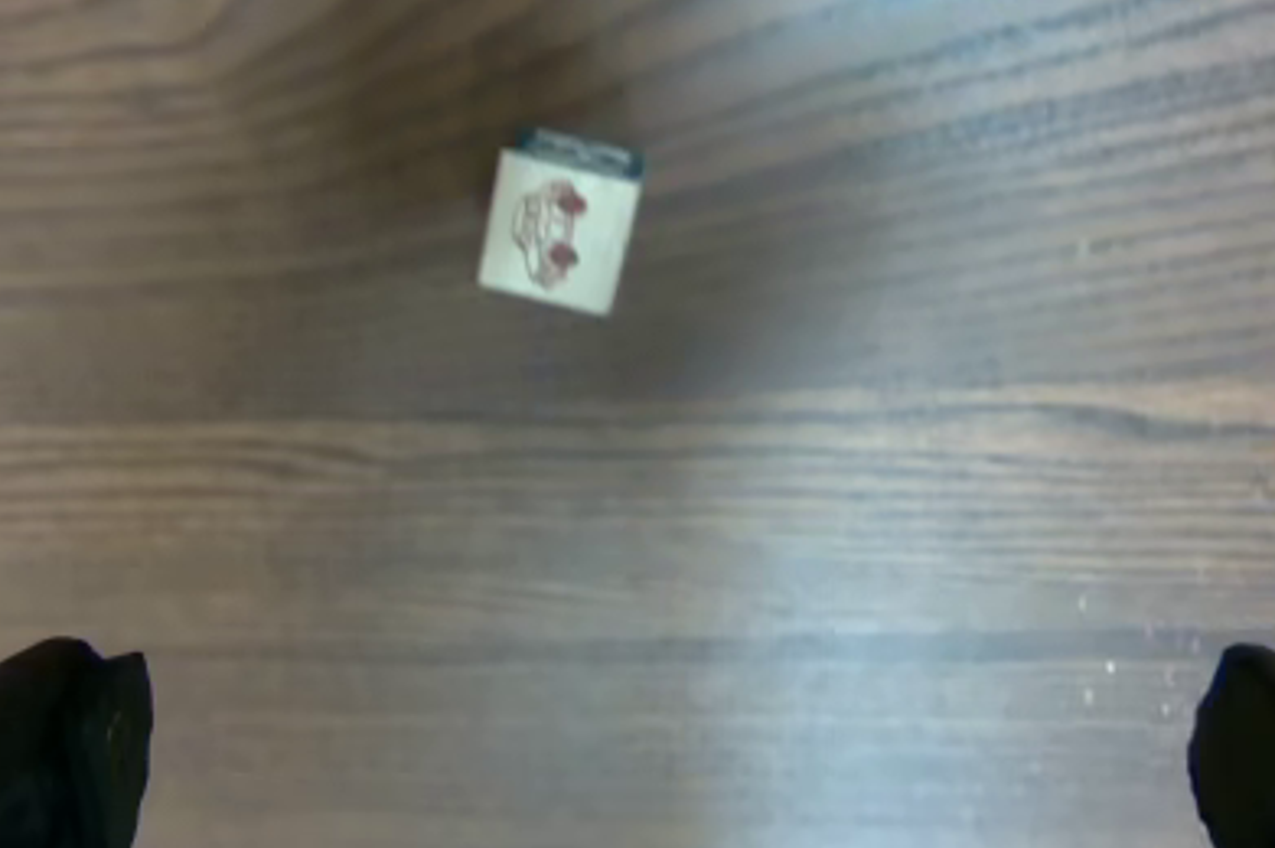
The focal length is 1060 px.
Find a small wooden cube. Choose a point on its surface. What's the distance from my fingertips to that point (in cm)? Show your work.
Where the fingertips would meet: pixel (618, 707), depth ≈ 9.5 cm
Small wooden cube: pixel (565, 203), depth ≈ 22.2 cm
Forward = object depth - fingertip depth = 22.2 - 9.5 = 12.7 cm
Right of the fingertips ≈ -1.2 cm
Down from the fingertips ≈ -6.0 cm
Distance = √(forward² + right² + down²) = √(12.7² + (-1.2)² + (-6.0)²) = 14.1 cm
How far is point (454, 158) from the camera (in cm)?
25.2
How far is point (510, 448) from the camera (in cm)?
27.7
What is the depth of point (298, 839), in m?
0.333
